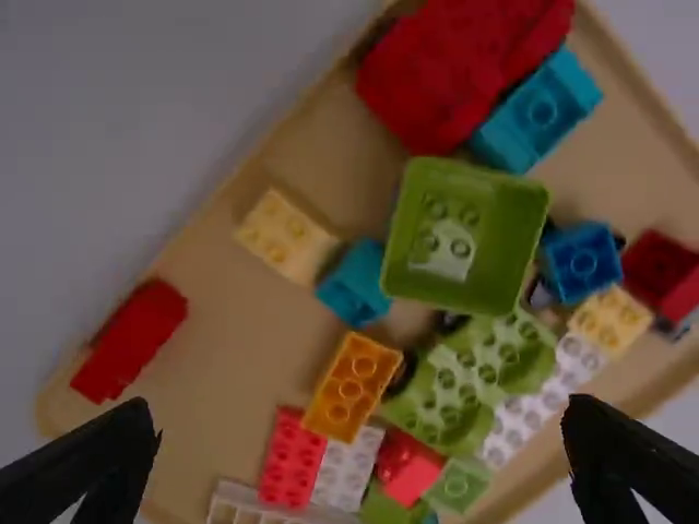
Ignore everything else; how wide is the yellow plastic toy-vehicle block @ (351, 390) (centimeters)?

3.2 cm.

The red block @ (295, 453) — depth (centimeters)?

25.8 cm.

